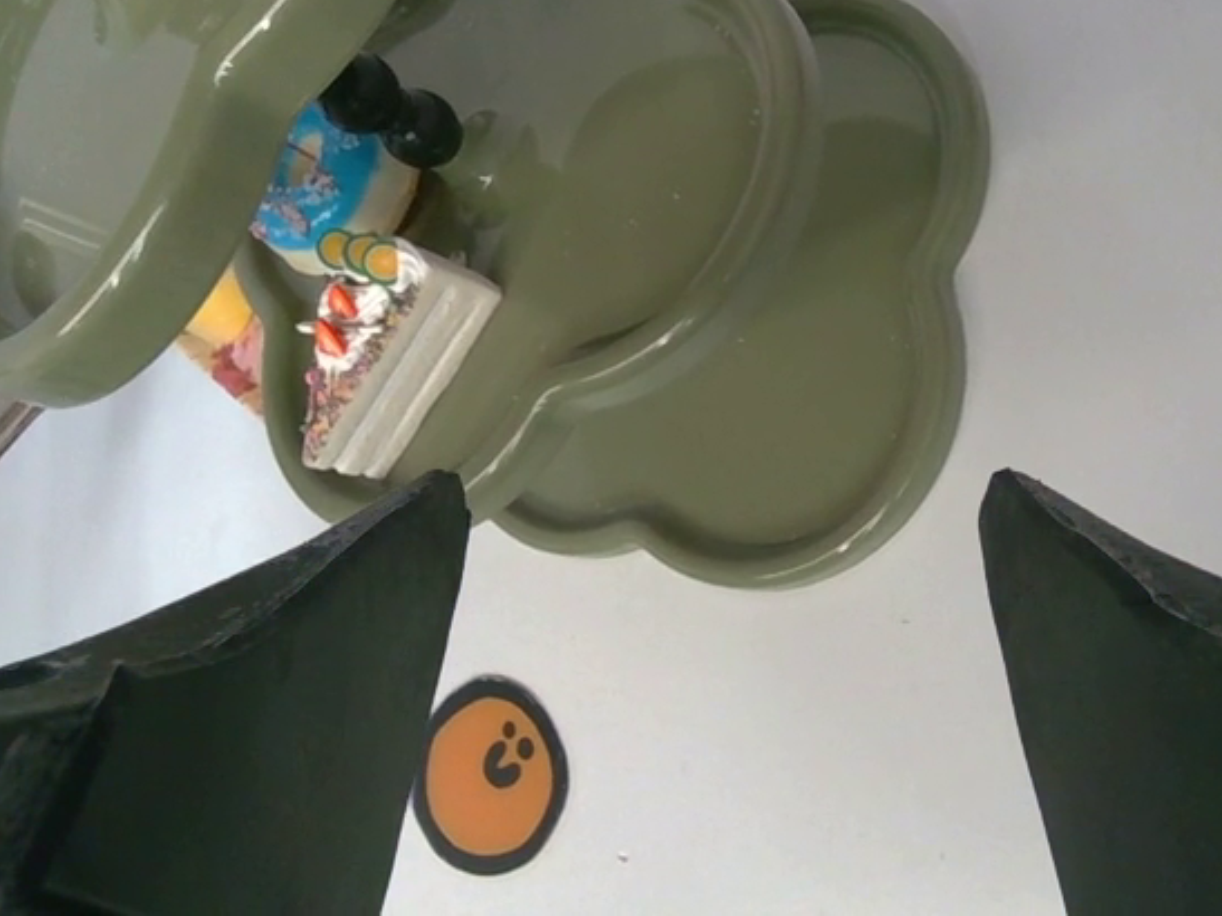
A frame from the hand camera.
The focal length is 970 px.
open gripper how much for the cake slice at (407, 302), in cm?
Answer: 4.1
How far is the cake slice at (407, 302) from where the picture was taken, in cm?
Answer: 27.4
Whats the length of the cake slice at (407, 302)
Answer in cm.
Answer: 7.1
